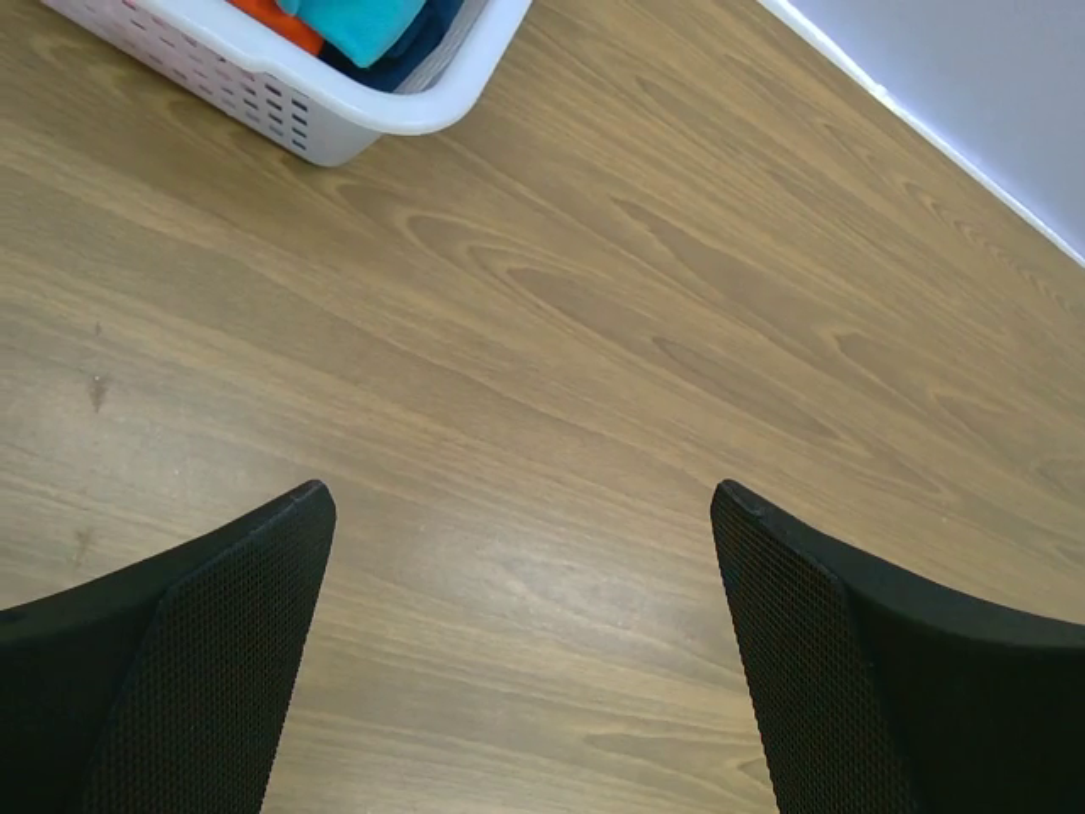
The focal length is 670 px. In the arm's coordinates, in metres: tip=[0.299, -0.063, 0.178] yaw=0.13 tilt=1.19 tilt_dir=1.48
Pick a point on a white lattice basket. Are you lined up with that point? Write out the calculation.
White lattice basket: at (299, 114)
Where the gripper would land if it went straight down: (360, 544)
Offset right in the picture: about -0.047 m
Offset up in the picture: about 0.155 m
Picture right, in the arm's axes = (cos(yaw), sin(yaw)) = (cos(0.13), sin(0.13)) = (0.992, 0.130)
Picture up, in the arm's axes = (-sin(yaw), cos(yaw)) = (-0.130, 0.992)
Move = offset right * picture right + offset up * picture up = -0.047 * (0.992, 0.130) + 0.155 * (-0.130, 0.992) = (-0.067, 0.148) m
Target = tip + move = (0.299, -0.063) + (-0.067, 0.148) = (0.232, 0.085) m
Distance to move = sqrt((-0.067)^2 + 0.148^2) = 0.162 m
Lined up (within 0.02 m)? 0.162 >= 0.02, so no
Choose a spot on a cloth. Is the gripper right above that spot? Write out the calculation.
Cloth: at (363, 29)
Where the gripper would land if it went straight down: (360, 544)
Offset right in the picture: about -0.030 m
Offset up in the picture: about 0.183 m
Picture right, in the arm's axes = (cos(yaw), sin(yaw)) = (cos(0.13), sin(0.13)) = (0.992, 0.130)
Picture up, in the arm's axes = (-sin(yaw), cos(yaw)) = (-0.130, 0.992)
Move = offset right * picture right + offset up * picture up = -0.030 * (0.992, 0.130) + 0.183 * (-0.130, 0.992) = (-0.054, 0.178) m
Target = tip + move = (0.299, -0.063) + (-0.054, 0.178) = (0.245, 0.115) m
Distance to move = sqrt((-0.054)^2 + 0.178^2) = 0.186 m
Lined up (within 0.02 m)? 0.186 >= 0.02, so no
